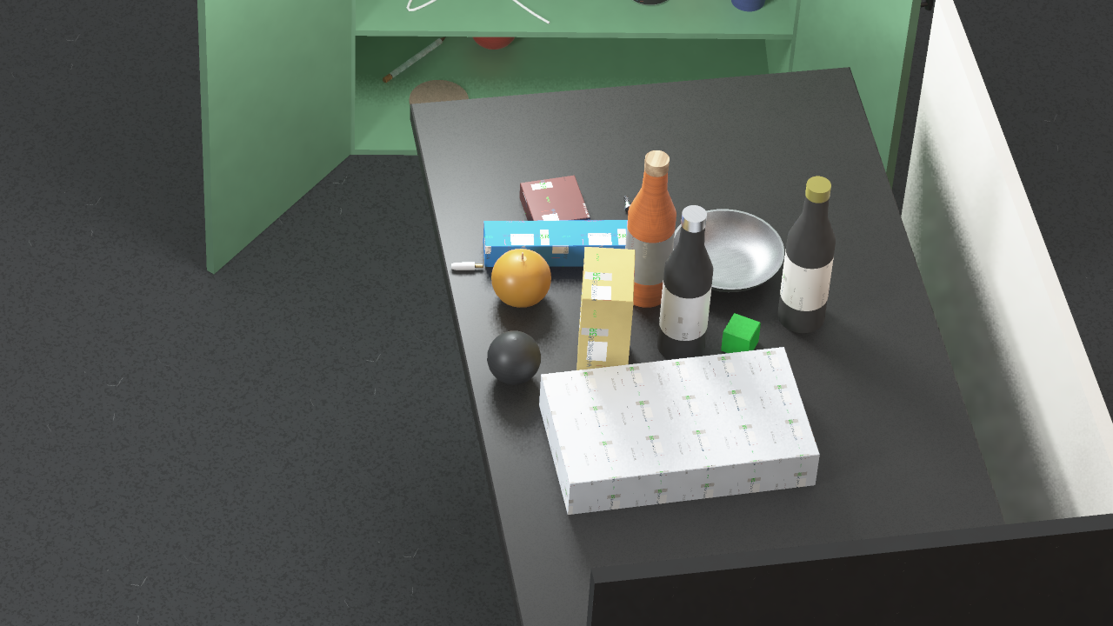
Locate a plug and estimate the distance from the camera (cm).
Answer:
(465, 266), 456.9 cm

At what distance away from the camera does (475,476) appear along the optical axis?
5.17 meters

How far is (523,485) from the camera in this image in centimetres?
432.6

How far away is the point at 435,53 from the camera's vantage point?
5788 millimetres

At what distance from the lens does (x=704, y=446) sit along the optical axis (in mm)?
4307

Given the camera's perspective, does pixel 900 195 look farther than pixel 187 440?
Yes

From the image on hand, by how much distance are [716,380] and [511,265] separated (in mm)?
308

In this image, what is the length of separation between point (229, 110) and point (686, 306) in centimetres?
108.6

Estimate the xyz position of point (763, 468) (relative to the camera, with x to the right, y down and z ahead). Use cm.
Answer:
(24.8, 18.6, 430.5)

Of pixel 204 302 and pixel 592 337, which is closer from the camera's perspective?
pixel 592 337

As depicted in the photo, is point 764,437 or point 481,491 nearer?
point 764,437

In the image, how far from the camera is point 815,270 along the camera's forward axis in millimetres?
4446

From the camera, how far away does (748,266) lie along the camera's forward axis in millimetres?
4598

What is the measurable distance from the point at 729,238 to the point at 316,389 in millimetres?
893

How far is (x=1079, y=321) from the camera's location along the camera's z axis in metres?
5.45

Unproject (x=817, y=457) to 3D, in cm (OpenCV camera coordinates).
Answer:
(31.4, 17.4, 431.1)

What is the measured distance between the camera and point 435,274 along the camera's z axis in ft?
17.90

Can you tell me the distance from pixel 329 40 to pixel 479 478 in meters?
0.72

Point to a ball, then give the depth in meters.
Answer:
[514,357], 4.394 meters
